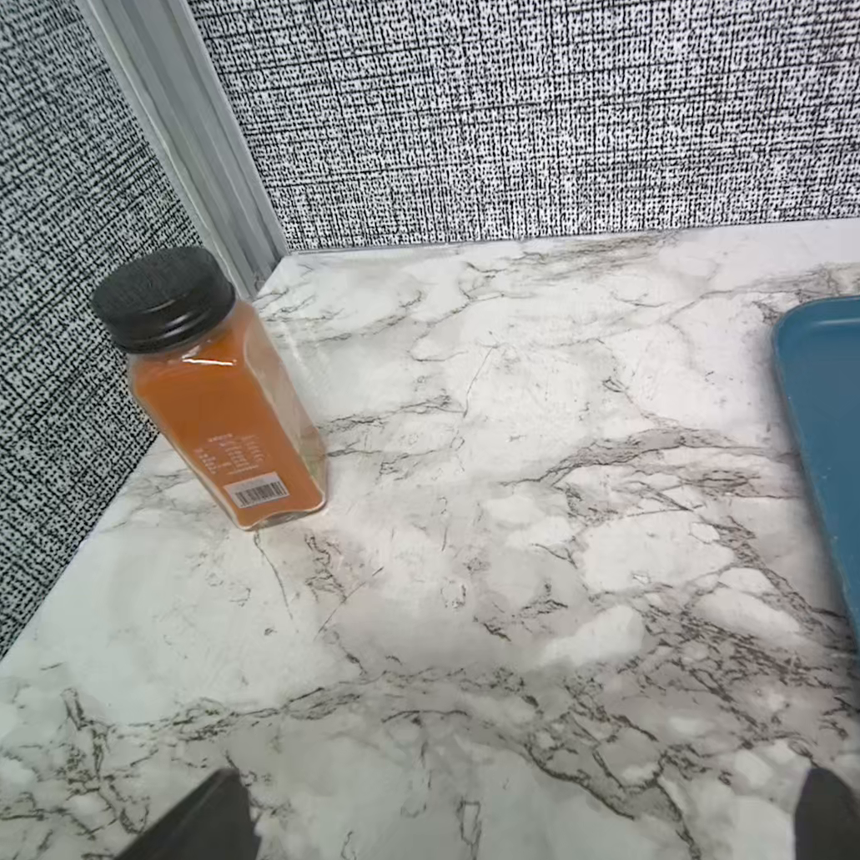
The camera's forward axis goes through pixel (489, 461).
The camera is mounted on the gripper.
**Along the camera axes (x right, y up, z backward), how far is the spice jar from the camera in each direction? Give signed values in mm.**
-107, 30, -202

**Give the black lid's location relative to the fingertip point as (x, y, z) in mm; axes follow the camera with x right, y up, z backward.**
-115, 107, -93

